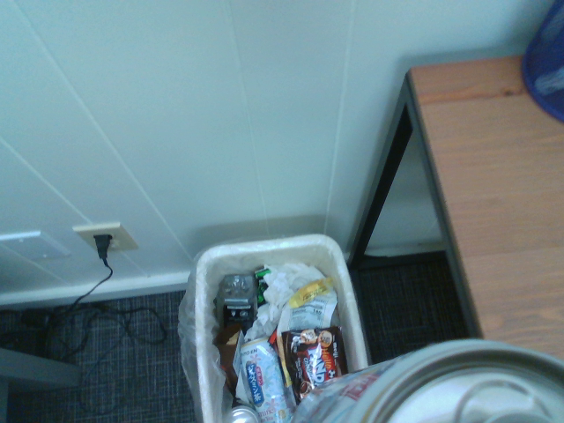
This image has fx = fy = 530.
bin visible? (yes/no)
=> yes
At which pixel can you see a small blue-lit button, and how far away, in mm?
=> not in view
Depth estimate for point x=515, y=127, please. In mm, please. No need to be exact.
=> 501
